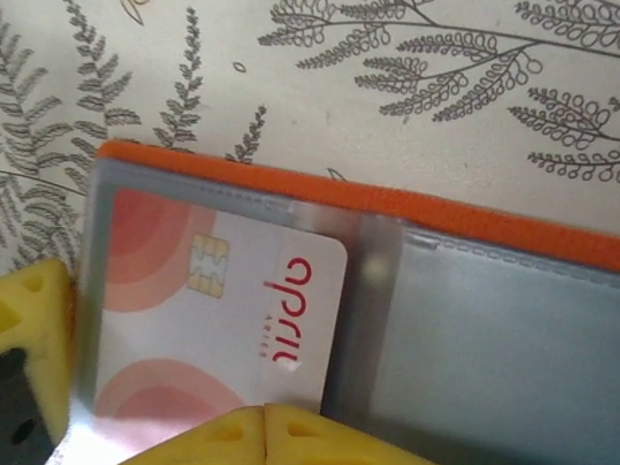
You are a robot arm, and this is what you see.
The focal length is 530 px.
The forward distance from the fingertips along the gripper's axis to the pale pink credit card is 0.02 m.
